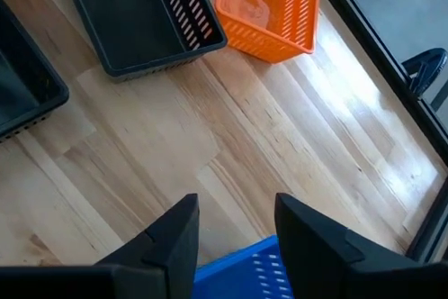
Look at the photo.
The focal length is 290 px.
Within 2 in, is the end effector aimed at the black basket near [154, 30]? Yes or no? No.
